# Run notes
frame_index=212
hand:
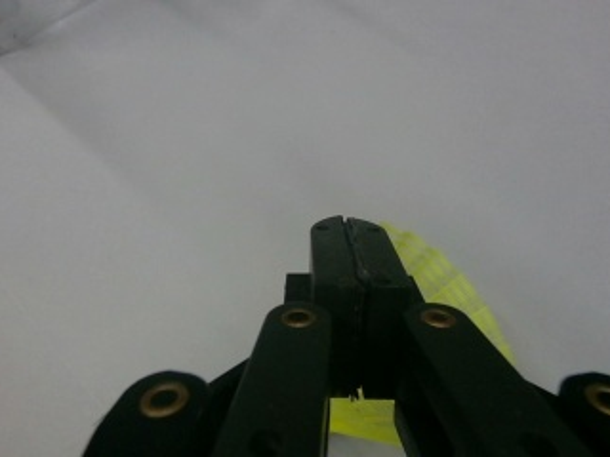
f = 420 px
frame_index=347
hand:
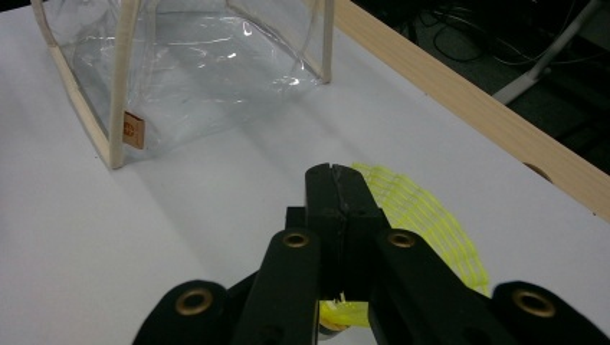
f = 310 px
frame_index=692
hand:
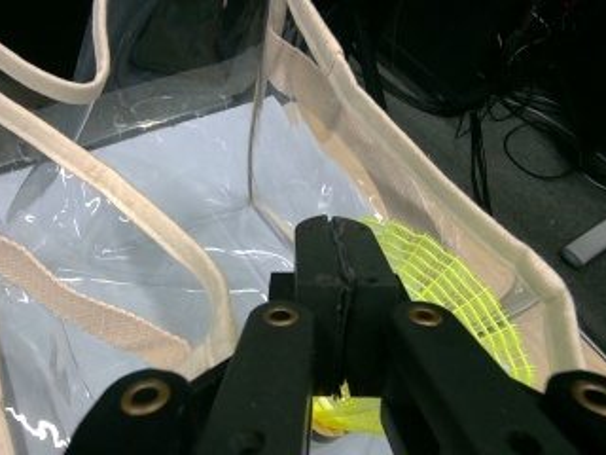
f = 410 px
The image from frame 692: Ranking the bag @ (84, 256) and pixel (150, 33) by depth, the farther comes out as the bag @ (84, 256).
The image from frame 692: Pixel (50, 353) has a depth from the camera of 10.7 inches.
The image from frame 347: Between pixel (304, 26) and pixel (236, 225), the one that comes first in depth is pixel (236, 225).
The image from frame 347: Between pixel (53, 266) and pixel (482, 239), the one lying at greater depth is pixel (482, 239).
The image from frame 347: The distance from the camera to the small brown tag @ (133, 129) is 10.2 inches.
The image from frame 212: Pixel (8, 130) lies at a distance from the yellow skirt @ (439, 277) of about 9.5 inches.
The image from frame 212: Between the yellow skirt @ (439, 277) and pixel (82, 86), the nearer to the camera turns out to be the yellow skirt @ (439, 277).
